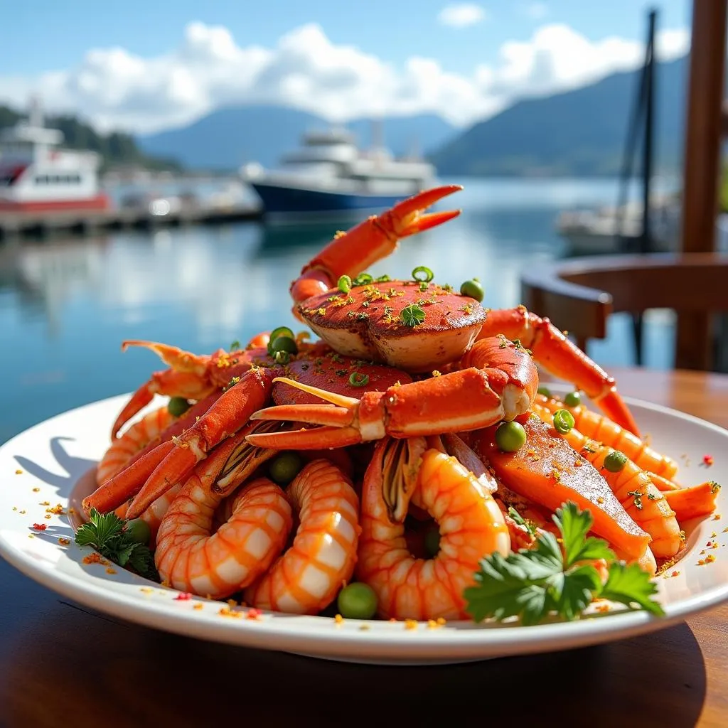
What width must the gripper clear to close on the shrimp at <456, 542>? Roughly is fine. Reply in plain English.
Answer:
Probably around 7 cm.
Give the true size of the orange crab shell at <389, 330> along its longest axis. Roughly is fine. Reply in plain English.
Answer:
Somewhere around 9 cm.
Give the depth of the orange crab shell at <389, 330> relative to the camera. Roughly is fine. Reply in plain English.
Answer:
I'd say 52 cm.
